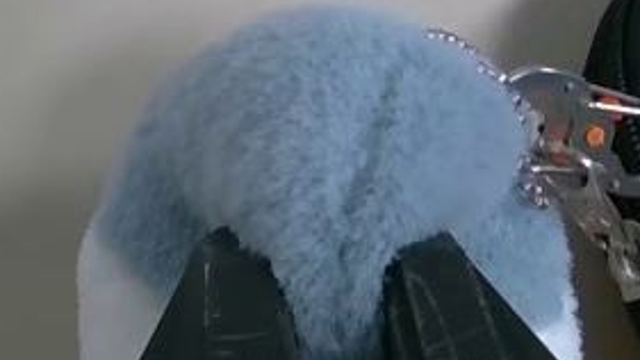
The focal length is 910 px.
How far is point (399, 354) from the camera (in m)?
0.07
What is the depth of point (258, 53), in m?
0.09
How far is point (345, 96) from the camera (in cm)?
8.8
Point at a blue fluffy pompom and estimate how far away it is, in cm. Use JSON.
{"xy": [324, 158], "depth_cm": 8.4}
